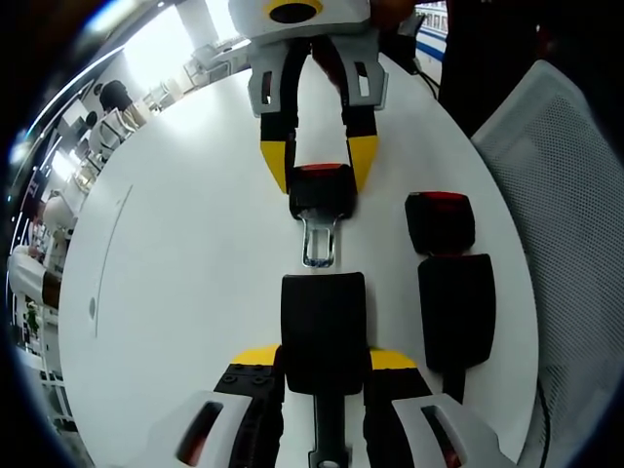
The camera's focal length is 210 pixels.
distance from camera to the surface at 407,145? No need to be exact. Spell it out. Two hundred five millimetres
distance from the surface at 258,177 to the surface at 407,145? No need to be exact. Spell it out. One hundred seventy-three millimetres
Taking depth into account, what's the distance between the surface at 439,136 and the surface at 250,247? No need to be exact. Spell it out. Two hundred sixty-three millimetres
